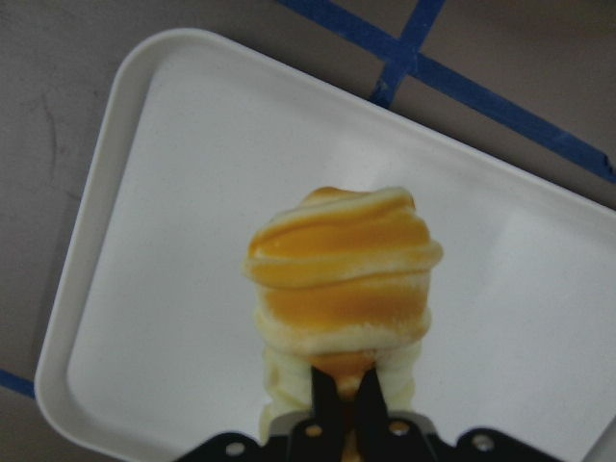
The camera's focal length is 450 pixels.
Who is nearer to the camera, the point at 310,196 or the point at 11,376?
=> The point at 310,196
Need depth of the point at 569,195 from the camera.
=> About 20.0 centimetres
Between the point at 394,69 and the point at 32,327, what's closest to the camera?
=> The point at 394,69
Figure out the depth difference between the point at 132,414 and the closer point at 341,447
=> About 13.7 centimetres
